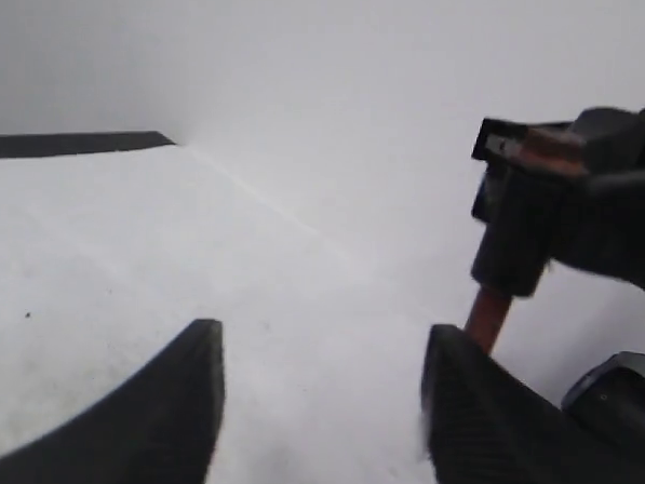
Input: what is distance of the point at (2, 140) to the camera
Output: 59.2 cm
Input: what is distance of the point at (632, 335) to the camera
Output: 69.4 cm
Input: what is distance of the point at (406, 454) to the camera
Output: 48.8 cm
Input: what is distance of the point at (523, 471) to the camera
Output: 7.0 cm
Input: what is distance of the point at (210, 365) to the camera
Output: 10.5 cm
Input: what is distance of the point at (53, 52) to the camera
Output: 88.5 cm
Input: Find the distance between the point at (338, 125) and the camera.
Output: 73.9 cm
